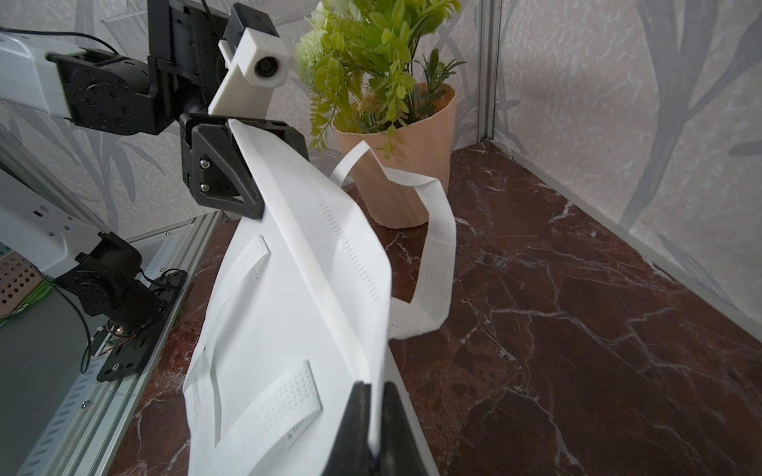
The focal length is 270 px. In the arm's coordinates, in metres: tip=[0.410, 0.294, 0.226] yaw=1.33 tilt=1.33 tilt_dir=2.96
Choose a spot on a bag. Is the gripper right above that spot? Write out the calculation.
Bag: at (305, 314)
Spot straight below the gripper: (374, 392)
Offset right in the picture ≈ -0.042 m
Offset up in the picture ≈ 0.047 m
Picture right, in the arm's axes = (cos(yaw), sin(yaw)) = (cos(1.33), sin(1.33)) = (0.238, 0.971)
Picture up, in the arm's axes = (-sin(yaw), cos(yaw)) = (-0.971, 0.238)
Move = offset right · picture right + offset up · picture up = -0.042 · (0.238, 0.971) + 0.047 · (-0.971, 0.238) = (-0.056, -0.030) m
Goal = tip + move = (0.410, 0.294) + (-0.056, -0.030) = (0.354, 0.264) m
Length of the move = √((-0.056)² + (-0.030)²) = 0.064 m
Lined up (within 0.02 m)? 0.064 ≥ 0.02, so no
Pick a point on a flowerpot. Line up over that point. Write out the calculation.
Flowerpot: at (422, 142)
Spot straight below the gripper: (374, 392)
Offset right in the picture ≈ 0.054 m
Offset up in the picture ≈ 0.327 m
Picture right, in the arm's axes = (cos(yaw), sin(yaw)) = (cos(1.33), sin(1.33)) = (0.238, 0.971)
Picture up, in the arm's axes = (-sin(yaw), cos(yaw)) = (-0.971, 0.238)
Move = offset right · picture right + offset up · picture up = 0.054 · (0.238, 0.971) + 0.327 · (-0.971, 0.238) = (-0.305, 0.130) m
Goal = tip + move = (0.410, 0.294) + (-0.305, 0.130) = (0.105, 0.424) m
Length of the move = √((-0.305)² + 0.130²) = 0.332 m
Lined up already (within 0.02 m)? 0.332 ≥ 0.02, so no
